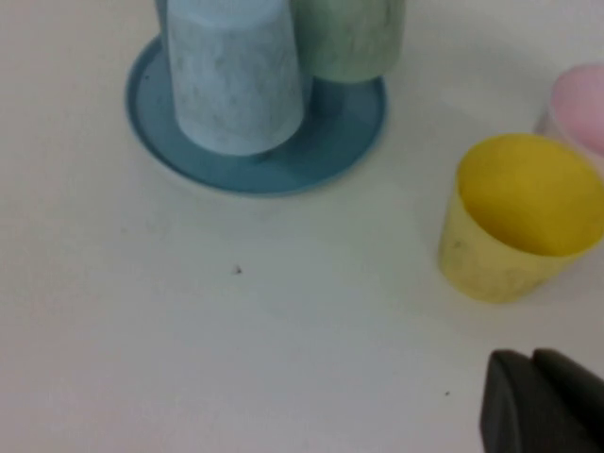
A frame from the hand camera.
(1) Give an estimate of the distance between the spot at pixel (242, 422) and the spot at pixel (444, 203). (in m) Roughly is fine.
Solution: Approximately 0.19 metres.
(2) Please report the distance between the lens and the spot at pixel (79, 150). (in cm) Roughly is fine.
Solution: I'd say 39 centimetres.
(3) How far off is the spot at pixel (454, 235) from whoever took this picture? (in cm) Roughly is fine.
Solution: The spot at pixel (454, 235) sits about 30 centimetres away.
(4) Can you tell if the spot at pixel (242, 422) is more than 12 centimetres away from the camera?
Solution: Yes
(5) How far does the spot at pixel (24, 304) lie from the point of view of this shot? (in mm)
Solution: 333 millimetres or so.
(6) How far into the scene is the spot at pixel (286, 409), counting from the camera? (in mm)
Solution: That's 308 millimetres.
